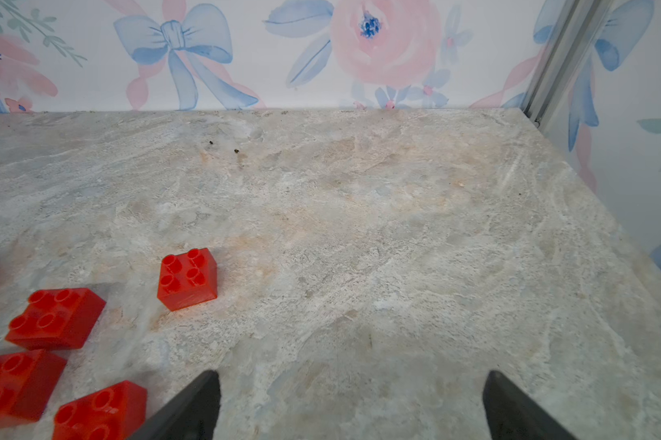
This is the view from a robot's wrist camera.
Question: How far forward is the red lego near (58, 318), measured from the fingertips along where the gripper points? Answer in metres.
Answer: 0.064

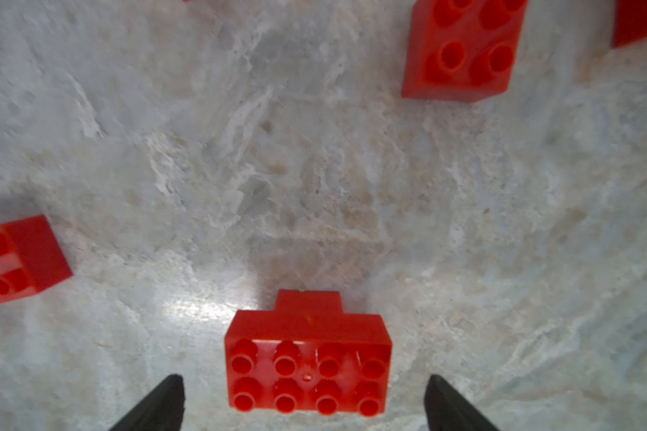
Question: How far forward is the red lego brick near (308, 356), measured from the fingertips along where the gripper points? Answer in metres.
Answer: 0.009

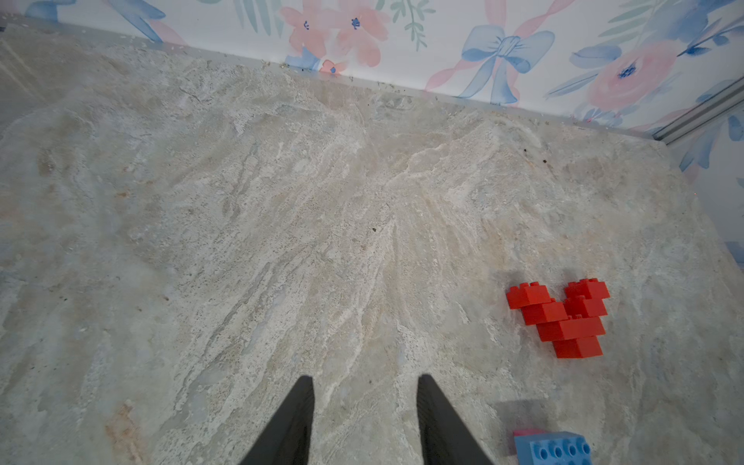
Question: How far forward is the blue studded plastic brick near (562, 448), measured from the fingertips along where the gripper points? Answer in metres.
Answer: 0.064

